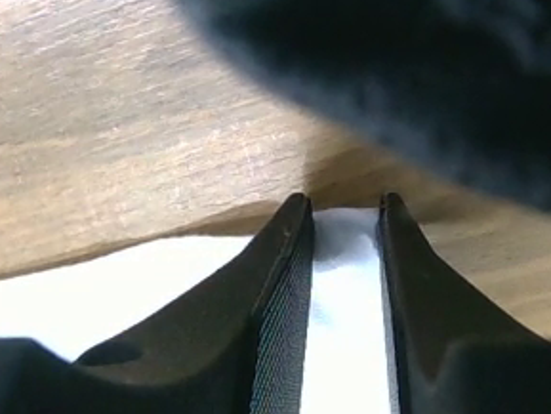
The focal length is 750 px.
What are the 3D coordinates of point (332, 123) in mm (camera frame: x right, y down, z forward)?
(11, -16, 141)

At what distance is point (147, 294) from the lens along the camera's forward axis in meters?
0.177

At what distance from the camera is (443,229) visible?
0.498 feet

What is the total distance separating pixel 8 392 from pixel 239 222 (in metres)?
0.119

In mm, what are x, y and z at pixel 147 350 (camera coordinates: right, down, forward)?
(-13, 14, 81)

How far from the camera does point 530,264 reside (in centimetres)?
15.2

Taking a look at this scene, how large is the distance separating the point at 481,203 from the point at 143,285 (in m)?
0.077

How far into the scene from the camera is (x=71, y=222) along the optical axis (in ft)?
0.558

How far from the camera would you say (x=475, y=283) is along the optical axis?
0.157 meters

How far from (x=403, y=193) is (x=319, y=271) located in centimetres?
2.5

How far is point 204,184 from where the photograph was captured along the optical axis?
158 millimetres

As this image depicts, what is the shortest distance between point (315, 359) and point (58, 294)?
61 mm

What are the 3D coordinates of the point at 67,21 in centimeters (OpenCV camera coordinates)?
(-3.9, -3.5, 14.5)

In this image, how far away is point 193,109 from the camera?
149 mm

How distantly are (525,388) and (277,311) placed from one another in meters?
0.077

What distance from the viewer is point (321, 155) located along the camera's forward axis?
148 mm

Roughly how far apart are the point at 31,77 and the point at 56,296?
55mm

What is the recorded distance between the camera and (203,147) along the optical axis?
0.153 metres
